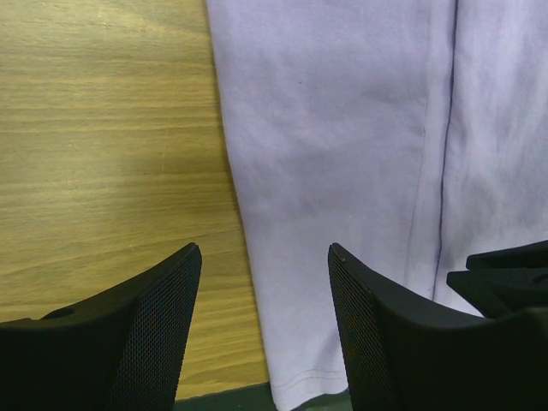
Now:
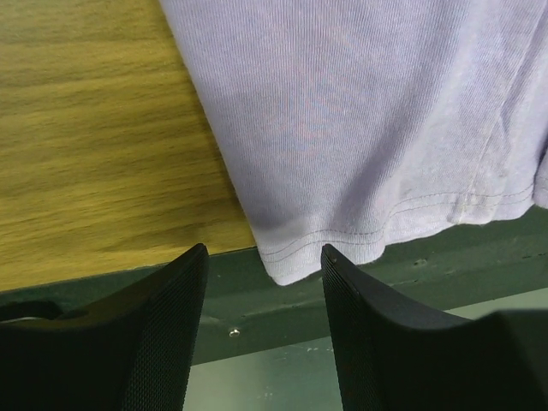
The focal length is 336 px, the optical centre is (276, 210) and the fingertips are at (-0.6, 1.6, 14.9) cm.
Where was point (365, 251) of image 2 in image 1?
[337, 384]
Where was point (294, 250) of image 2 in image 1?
[293, 383]
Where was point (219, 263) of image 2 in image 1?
[240, 395]
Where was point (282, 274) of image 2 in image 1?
[285, 402]
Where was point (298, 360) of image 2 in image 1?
out of view
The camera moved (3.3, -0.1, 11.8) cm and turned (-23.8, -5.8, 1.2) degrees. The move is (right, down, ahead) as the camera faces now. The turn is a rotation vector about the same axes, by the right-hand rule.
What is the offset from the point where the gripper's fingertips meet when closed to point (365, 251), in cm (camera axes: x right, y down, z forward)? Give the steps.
In image 1: (337, 384)
Lens distortion: small, but the shift is too small to rely on once the turn is undone
Depth ≈ 16.3 cm
Right of the camera = (x - centre x) * depth / focal length = (365 - 276) * 16.3 / 336 = 4.3 cm
Down from the camera = (y - centre y) * depth / focal length = (251 - 210) * 16.3 / 336 = 2.0 cm
From the fingertips = (right, down, depth) - fingertips = (4.3, 2.0, 16.3) - (-0.6, 1.6, 14.9) = (4.9, 0.4, 1.4) cm
Would closing now pinch that exact spot? maybe
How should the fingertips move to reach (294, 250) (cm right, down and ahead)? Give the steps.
In image 1: (293, 383)
Lens distortion: small
Corrected for the turn = (293, 383) rotated by (23.8, 5.8, -1.2) degrees = (326, 230)
Shift in x = 326 - 294 = 32 px
Pixels from centre = 326 - 276 = 50 px
Depth = (focal length * move right - pixels from centre * move ahead) / shift = (336 * 3.3 - 50 * 11.8) / 32 = (1108.8 - 590) / 32 = 518.8 / 32 = 16.2 cm
Right of the camera = (x - centre x) * depth / focal length = (294 - 276) * 16.2 / 336 = 0.9 cm
Down from the camera = (y - centre y) * depth / focal length = (250 - 210) * 16.2 / 336 = 1.9 cm
From the fingertips = (right, down, depth) - fingertips = (0.9, 1.9, 16.2) - (-0.6, 1.6, 14.9) = (1.5, 0.3, 1.3) cm
Would closing now pinch that exact spot? maybe
